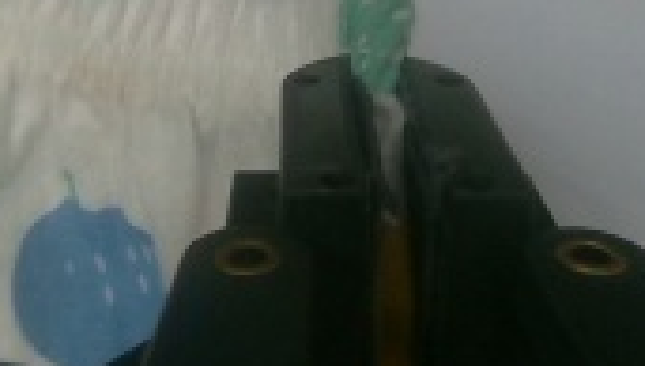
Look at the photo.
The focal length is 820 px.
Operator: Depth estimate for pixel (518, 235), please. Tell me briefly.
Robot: Roughly 7.9 centimeters.
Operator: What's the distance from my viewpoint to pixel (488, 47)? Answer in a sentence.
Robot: Its depth is about 17.4 centimeters.
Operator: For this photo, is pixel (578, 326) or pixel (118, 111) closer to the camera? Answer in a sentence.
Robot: Pixel (578, 326) is closer to the camera.
